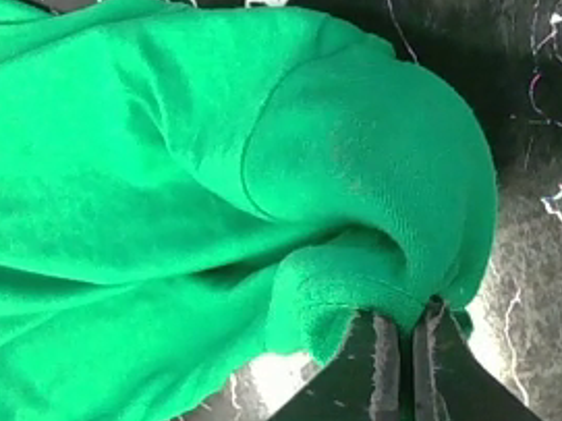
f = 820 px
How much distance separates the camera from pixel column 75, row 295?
It's about 38.7 centimeters away.
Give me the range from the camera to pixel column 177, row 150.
33.0 centimeters from the camera.
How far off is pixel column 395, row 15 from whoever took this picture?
Maybe 30.4 centimeters.
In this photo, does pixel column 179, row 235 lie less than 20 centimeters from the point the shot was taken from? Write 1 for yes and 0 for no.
0
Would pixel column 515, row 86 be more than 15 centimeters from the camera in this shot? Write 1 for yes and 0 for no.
1
